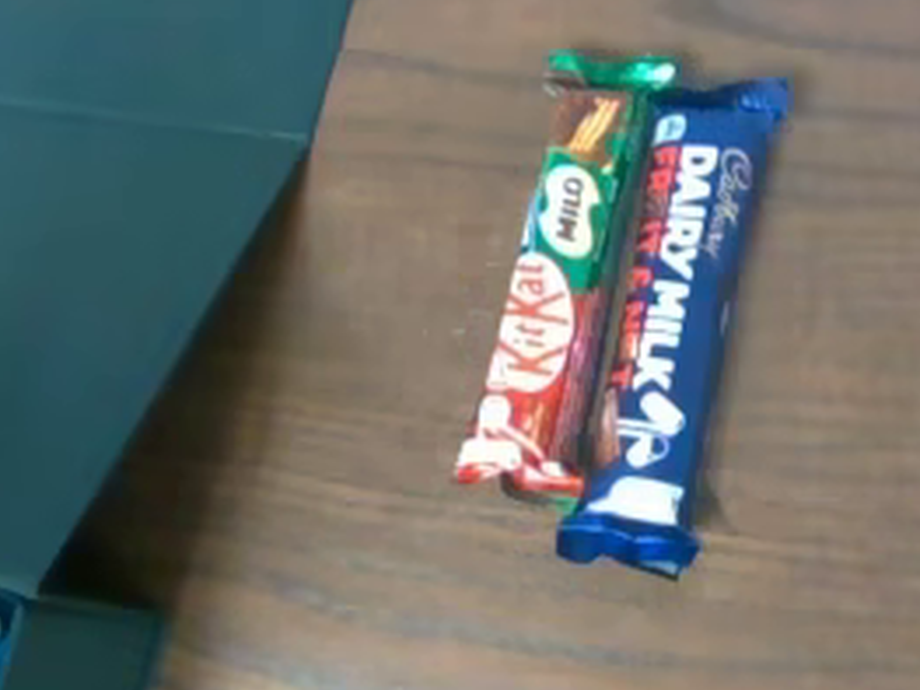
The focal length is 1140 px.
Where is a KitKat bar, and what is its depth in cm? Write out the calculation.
Position in the image: (522, 450)
Opposite edges: (515, 490), (611, 59)
Span in the image = √((611 − 515)² + (490 − 59)²) = 442 px
Physical span ≈ 13.4 cm
Depth = focal length × physical span ÷ span in the image = 1140 × 13.4 ÷ 442 = 34.6 cm
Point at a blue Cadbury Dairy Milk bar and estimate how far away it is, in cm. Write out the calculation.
Position in the image: (715, 124)
Opposite edges: (624, 560), (721, 90)
Span in the image = √((721 − 624)² + (560 − 90)²) = 480 px
Physical span ≈ 13.9 cm
Depth = focal length × physical span ÷ span in the image = 1140 × 13.9 ÷ 480 = 33.0 cm
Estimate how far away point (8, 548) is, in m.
0.303
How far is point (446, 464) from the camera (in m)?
0.351
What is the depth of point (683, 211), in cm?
32.0
